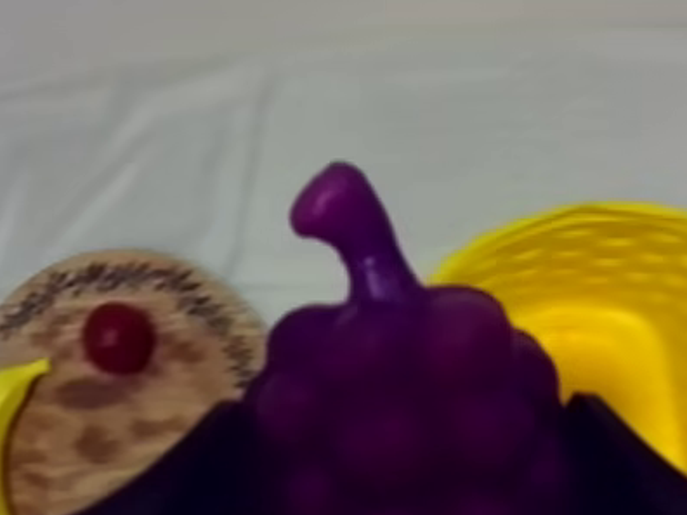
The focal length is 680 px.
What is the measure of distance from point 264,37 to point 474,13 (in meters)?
0.17

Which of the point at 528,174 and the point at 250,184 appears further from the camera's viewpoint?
the point at 250,184

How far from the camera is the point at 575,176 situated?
0.44 meters

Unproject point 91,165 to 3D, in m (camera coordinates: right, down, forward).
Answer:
(-0.211, -0.076, 0.530)

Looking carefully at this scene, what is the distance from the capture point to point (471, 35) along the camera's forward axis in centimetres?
49.8

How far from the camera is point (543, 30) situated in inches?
19.17

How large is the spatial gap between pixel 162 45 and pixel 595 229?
1.279ft

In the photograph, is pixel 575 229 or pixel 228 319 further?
pixel 228 319

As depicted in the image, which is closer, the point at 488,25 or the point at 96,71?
the point at 488,25

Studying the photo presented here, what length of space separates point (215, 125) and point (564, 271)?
0.29 meters

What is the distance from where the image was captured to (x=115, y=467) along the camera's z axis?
42.8cm

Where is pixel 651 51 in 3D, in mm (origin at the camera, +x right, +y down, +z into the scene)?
(233, -162, 464)

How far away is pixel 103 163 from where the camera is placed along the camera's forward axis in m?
0.53

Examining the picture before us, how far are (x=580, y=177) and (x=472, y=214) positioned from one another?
7.9 cm

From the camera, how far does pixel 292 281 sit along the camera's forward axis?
0.45 meters

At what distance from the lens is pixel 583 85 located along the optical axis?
0.46 m

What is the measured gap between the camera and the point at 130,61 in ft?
1.82
